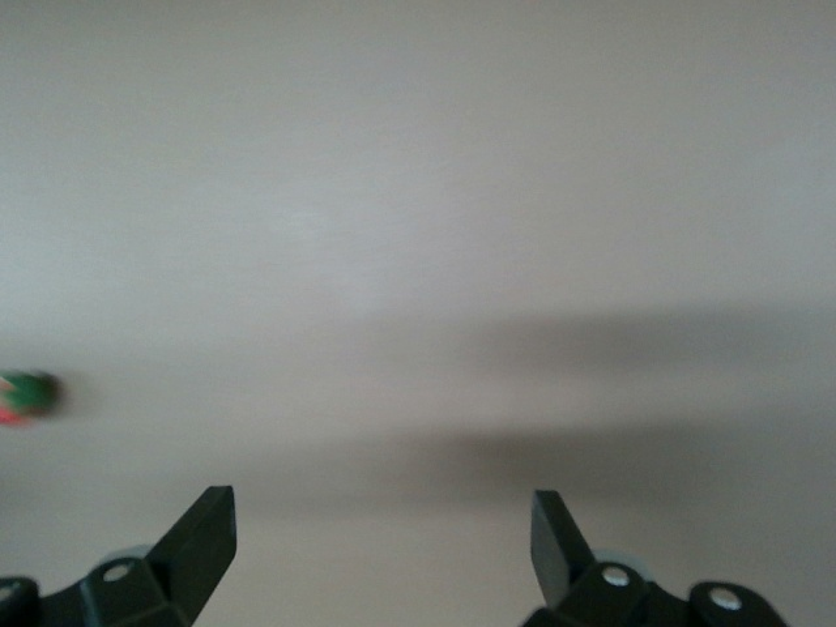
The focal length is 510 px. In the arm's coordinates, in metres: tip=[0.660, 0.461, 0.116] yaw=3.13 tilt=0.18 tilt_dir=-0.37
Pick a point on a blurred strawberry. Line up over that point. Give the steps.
Blurred strawberry: pixel (26, 395)
Spot straight below the gripper: (436, 412)
Gap right in the picture ≈ -0.250 m
Gap up in the picture ≈ 0.006 m
Picture right, in the arm's axes = (cos(yaw), sin(yaw)) = (cos(3.13), sin(3.13)) = (-1.000, 0.012)
Picture up, in the arm's axes = (-sin(yaw), cos(yaw)) = (-0.012, -1.000)
Move = gap right × picture right + gap up × picture up = -0.250 × (-1.000, 0.012) + 0.006 × (-0.012, -1.000) = (0.250, -0.009) m
Goal = tip + move = (0.660, 0.461) + (0.250, -0.009) = (0.910, 0.452) m
Length of the move = √(0.250² + (-0.009)²) = 0.250 m
Lined up to begin with (within 0.02 m)? 0.250 ≥ 0.02, so no
